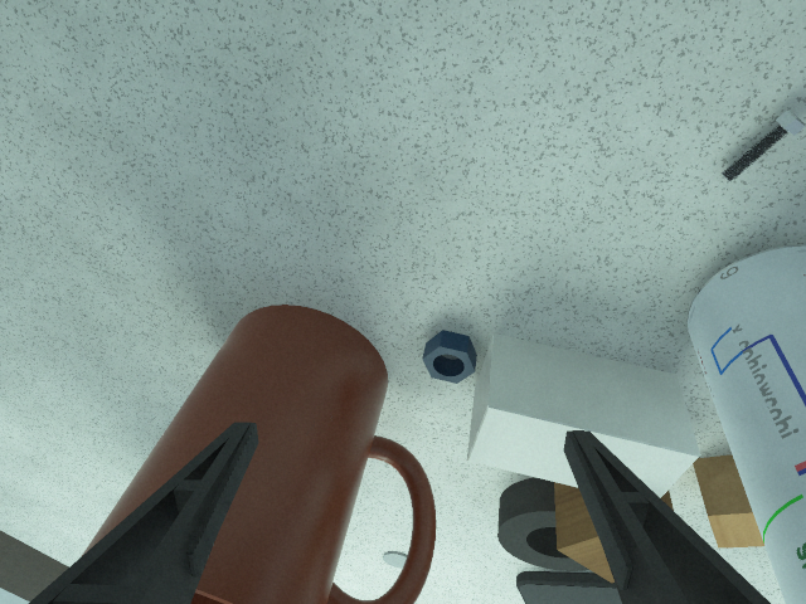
* **left or right from the fingertips to the coin:** Left.
* **the mug alignment move from the gripper's centerline:** 4 cm to the left and 6 cm down.
* **gap fingertips the block at 727,502:** 19 cm.
* **gripper tip distance to the bolt:** 13 cm.
* **shift to point the gripper at the roll of tape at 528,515:** 6 cm to the right and 14 cm down.
* **the block at 577,397 horizontal offset from tool tip:** 6 cm to the right.
